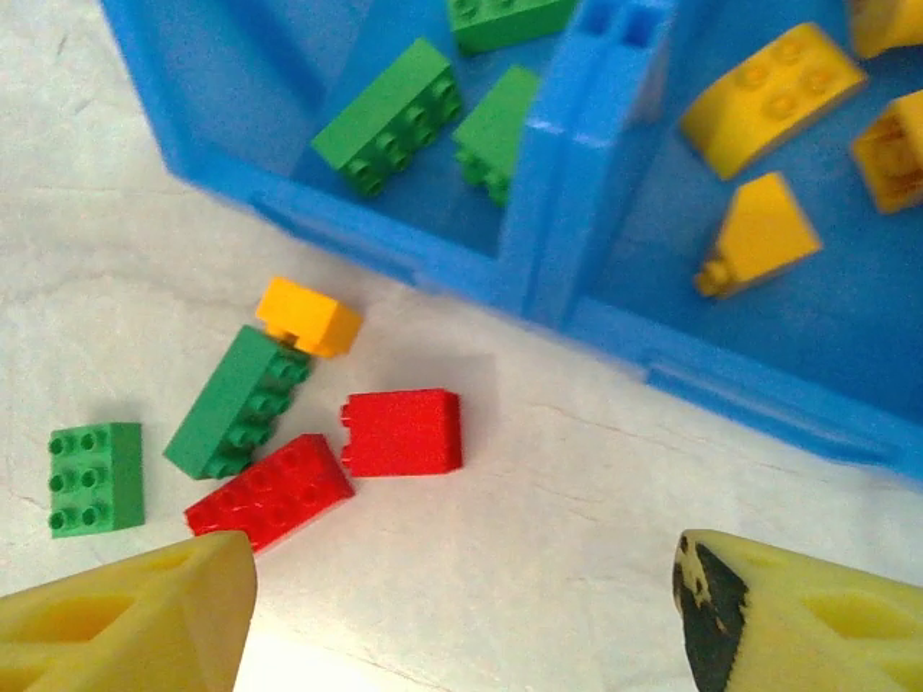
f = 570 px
Input: Which sits closer to the frame's left border: the red lego at (x=405, y=433) or the yellow lego at (x=789, y=82)?
Output: the red lego
Input: Camera's view: is rightward or leftward the way to push the yellow lego at (x=789, y=82) so it ends up touching the green lego at (x=395, y=116)?
Output: leftward
